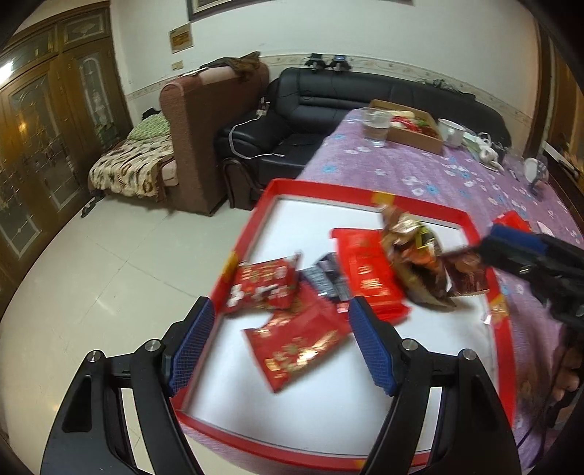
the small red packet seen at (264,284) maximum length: 0.050m.
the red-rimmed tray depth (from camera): 0.109m.
